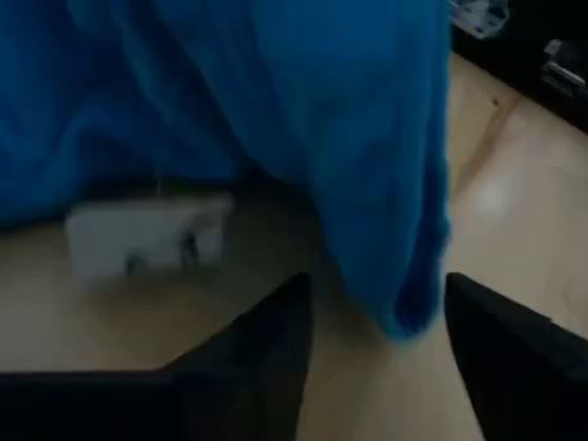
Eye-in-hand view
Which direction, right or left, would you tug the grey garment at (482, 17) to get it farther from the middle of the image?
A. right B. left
A. right
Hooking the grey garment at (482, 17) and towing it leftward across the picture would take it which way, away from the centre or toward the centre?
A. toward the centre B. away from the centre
A. toward the centre
